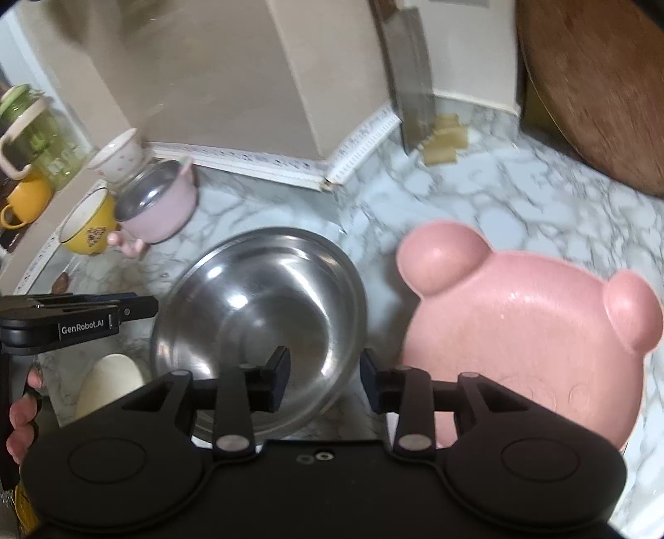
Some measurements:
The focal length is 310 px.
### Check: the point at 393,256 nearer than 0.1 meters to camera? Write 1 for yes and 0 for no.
0

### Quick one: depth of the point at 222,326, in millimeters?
232 millimeters, roughly.

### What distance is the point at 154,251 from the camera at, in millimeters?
Somewhere near 398 millimeters.

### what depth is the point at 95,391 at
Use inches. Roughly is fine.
Around 9 inches.

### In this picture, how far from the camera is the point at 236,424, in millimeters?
Estimated at 63 millimeters.

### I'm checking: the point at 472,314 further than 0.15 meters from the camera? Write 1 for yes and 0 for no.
1

